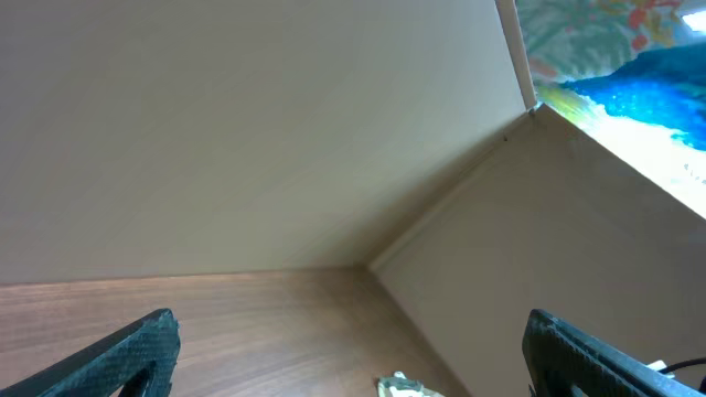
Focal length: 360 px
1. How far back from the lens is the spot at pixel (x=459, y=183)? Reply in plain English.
The spot at pixel (x=459, y=183) has a depth from the camera of 1.116 metres.
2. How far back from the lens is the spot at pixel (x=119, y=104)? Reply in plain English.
The spot at pixel (x=119, y=104) has a depth from the camera of 0.386 metres.
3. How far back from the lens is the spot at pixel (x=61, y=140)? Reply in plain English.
The spot at pixel (x=61, y=140) has a depth from the camera of 0.378 metres.
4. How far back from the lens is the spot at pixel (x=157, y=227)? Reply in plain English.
The spot at pixel (x=157, y=227) has a depth from the camera of 0.551 metres.
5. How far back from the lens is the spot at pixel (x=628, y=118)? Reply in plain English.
The spot at pixel (x=628, y=118) has a depth from the camera of 1.489 metres.
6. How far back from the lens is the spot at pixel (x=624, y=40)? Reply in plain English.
The spot at pixel (x=624, y=40) has a depth from the camera of 1.514 metres.
